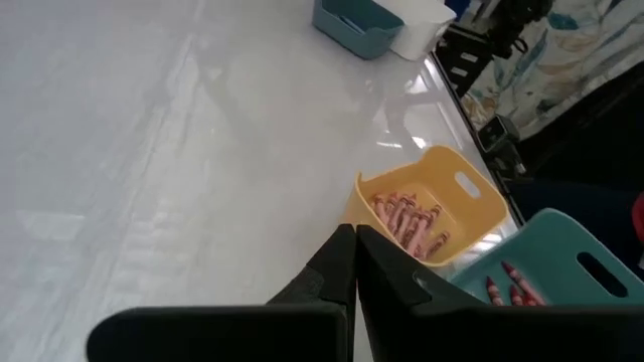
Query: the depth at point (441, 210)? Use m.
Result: Roughly 0.363 m
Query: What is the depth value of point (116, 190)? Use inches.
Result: Roughly 9.8 in
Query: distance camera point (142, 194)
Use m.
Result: Roughly 0.256 m
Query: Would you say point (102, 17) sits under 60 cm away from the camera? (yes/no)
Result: Yes
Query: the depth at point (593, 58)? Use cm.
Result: Roughly 110.6 cm
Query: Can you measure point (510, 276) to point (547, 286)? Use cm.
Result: Roughly 3.7 cm
